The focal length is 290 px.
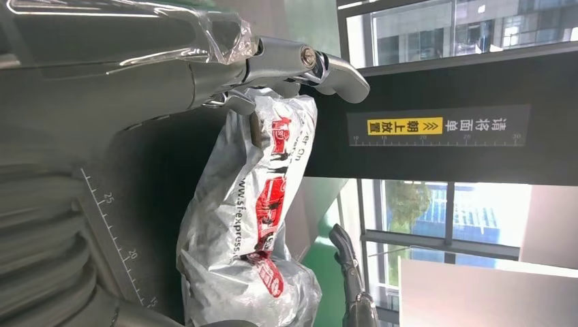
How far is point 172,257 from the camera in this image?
0.897 feet
